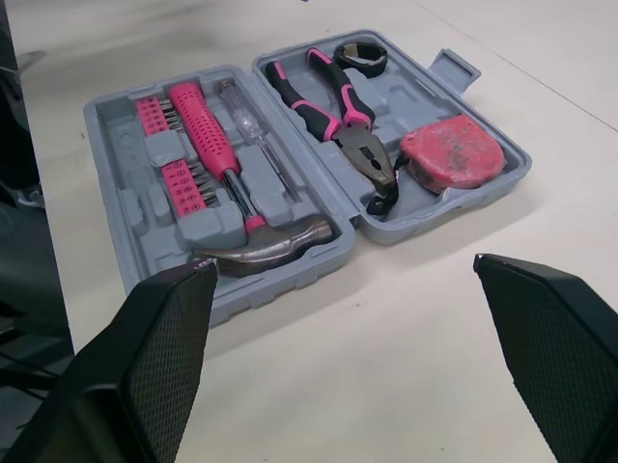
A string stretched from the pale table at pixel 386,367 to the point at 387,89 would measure 22 cm.
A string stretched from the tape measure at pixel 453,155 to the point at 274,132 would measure 12 cm.
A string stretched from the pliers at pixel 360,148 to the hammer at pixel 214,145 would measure 10 cm.
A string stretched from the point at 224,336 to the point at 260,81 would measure 20 cm.
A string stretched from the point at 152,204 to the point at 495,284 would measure 19 cm.
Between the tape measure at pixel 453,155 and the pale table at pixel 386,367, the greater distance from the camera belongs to the tape measure.
